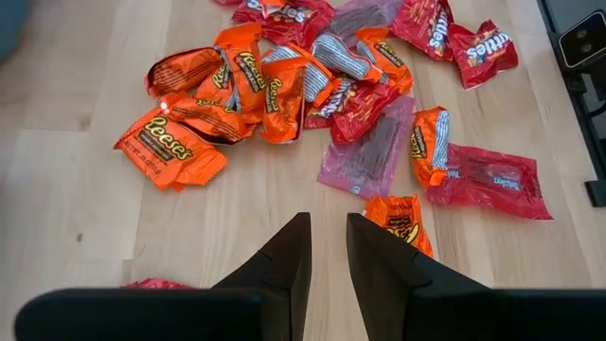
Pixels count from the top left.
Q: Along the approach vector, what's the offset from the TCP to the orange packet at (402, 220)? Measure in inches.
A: Around 4.4 in
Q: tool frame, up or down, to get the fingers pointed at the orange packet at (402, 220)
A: Down
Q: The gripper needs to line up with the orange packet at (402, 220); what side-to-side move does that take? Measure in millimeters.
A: 64 mm to the right
